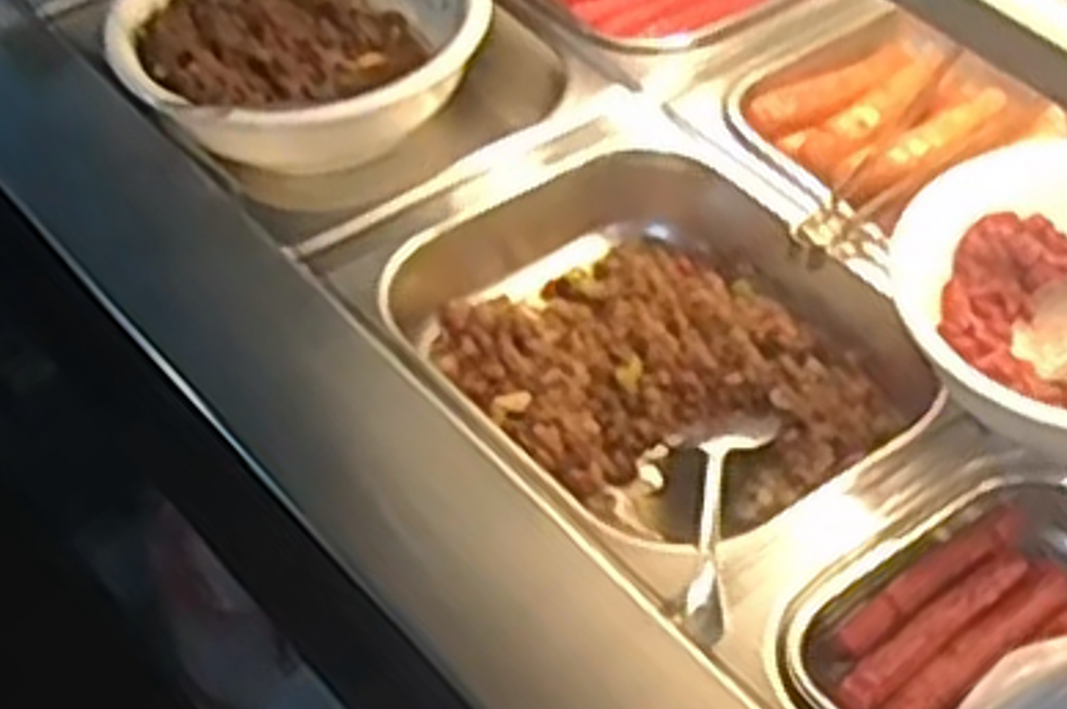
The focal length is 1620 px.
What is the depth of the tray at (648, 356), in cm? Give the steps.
Endpoints: (482, 208), (818, 489)
True span ≈ 26.3 cm
Span in the image = √((818 − 482)² + (489 − 208)²) = 438 px
Distance from the camera = focal length × true span ÷ span in the image = 1620 × 26.3 ÷ 438 = 97.3 cm
